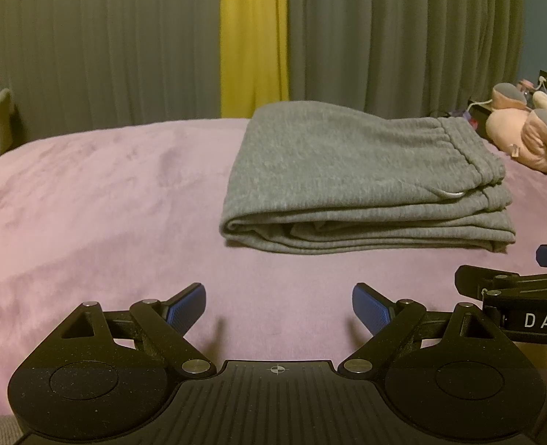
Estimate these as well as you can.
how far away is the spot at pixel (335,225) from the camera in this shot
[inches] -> It's about 9.9 in away.
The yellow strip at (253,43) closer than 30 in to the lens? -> Nope
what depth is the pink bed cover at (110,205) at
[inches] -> I'd say 11.6 in.
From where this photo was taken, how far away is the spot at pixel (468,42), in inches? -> It's 38.0 in away.
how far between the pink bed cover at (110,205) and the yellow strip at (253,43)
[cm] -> Approximately 102.0 cm.
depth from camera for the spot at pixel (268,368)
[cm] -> I'd estimate 6.2 cm.
